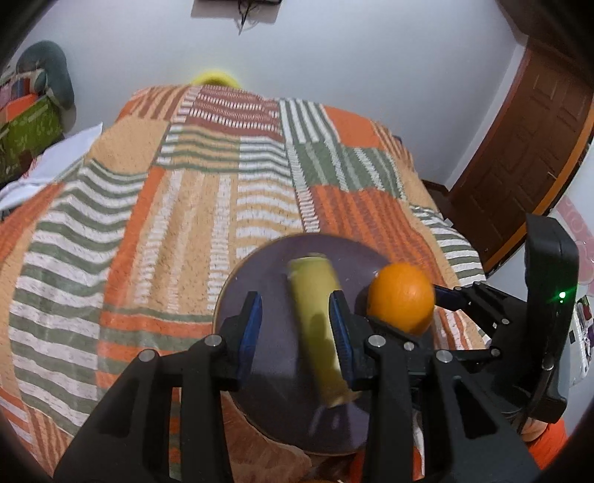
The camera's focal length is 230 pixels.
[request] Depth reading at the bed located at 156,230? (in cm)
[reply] 18.3 centimeters
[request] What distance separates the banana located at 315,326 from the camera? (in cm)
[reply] 14.3 centimeters
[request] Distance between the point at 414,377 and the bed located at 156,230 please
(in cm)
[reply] 21.9 centimeters
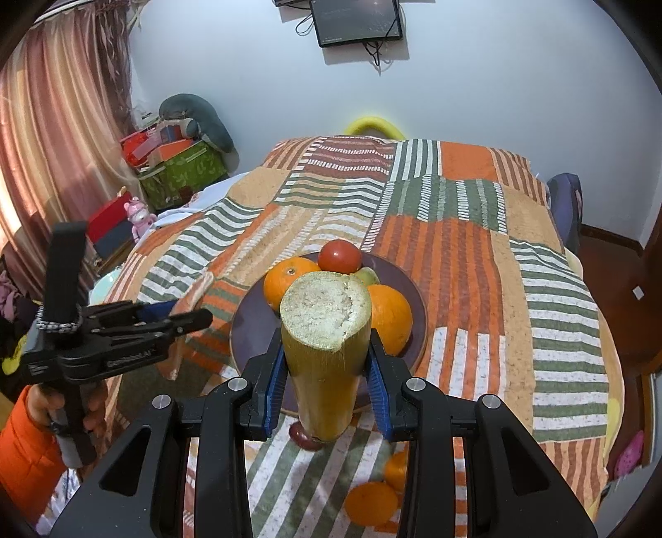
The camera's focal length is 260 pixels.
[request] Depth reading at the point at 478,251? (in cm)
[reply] 29.1 centimeters
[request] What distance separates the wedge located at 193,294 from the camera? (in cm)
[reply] 20.7 centimeters
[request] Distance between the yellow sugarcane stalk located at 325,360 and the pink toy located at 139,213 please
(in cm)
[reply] 104.8 centimeters
